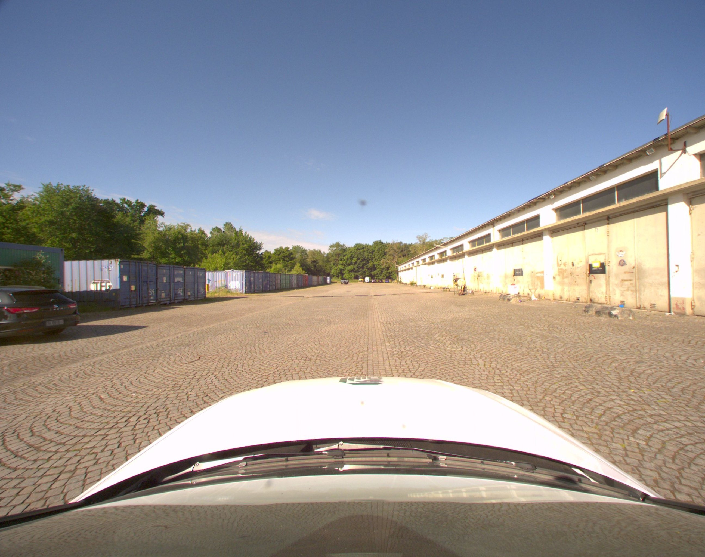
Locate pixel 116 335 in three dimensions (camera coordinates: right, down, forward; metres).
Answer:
(-7.27, 1.74, 7.94)

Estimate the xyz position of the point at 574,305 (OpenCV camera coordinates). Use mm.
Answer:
(9751, 1246, 11835)

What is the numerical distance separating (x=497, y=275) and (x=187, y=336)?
20.1 metres

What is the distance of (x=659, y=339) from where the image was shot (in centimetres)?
557

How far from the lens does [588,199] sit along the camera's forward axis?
11856 mm

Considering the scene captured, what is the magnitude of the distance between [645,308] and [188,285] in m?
24.9

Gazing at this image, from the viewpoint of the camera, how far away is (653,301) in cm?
917

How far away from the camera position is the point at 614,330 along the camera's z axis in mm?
6493

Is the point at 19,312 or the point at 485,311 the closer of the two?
the point at 19,312

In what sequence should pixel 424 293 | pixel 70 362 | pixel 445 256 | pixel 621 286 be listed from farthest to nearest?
pixel 445 256, pixel 424 293, pixel 621 286, pixel 70 362

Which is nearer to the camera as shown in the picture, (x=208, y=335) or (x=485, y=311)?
(x=208, y=335)

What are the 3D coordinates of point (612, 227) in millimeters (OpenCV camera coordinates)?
(10283, -1974, 10629)

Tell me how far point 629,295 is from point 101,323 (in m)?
20.2

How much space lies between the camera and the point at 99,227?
105 feet

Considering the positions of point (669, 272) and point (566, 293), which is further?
point (566, 293)

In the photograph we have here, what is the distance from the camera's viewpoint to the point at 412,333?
288 inches

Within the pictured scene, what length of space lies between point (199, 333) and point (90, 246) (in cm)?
4150

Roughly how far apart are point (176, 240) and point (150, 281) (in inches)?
1478

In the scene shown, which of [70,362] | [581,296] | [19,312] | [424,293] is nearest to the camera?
[70,362]

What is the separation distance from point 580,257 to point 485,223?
30.6 feet

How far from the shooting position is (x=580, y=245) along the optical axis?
1226 centimetres

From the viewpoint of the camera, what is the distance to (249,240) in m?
71.0

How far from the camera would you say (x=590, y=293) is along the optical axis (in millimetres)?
11783
